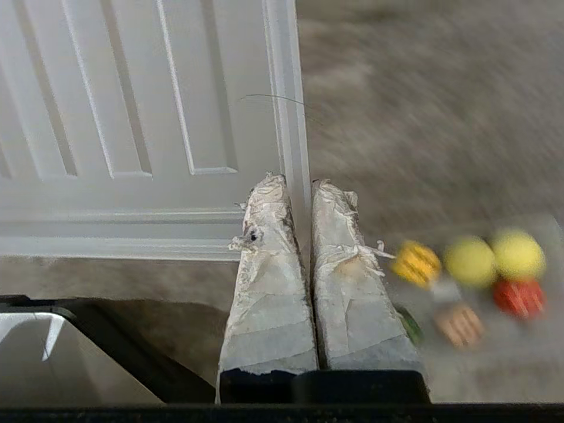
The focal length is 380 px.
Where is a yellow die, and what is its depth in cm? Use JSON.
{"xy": [416, 264], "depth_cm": 54.6}
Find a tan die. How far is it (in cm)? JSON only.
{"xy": [458, 324], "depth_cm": 54.3}
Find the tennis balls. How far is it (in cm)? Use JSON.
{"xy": [488, 256], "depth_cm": 54.1}
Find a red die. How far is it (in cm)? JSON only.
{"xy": [519, 297], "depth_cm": 54.0}
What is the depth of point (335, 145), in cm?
61.8
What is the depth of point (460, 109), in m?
0.610
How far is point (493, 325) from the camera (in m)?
0.587
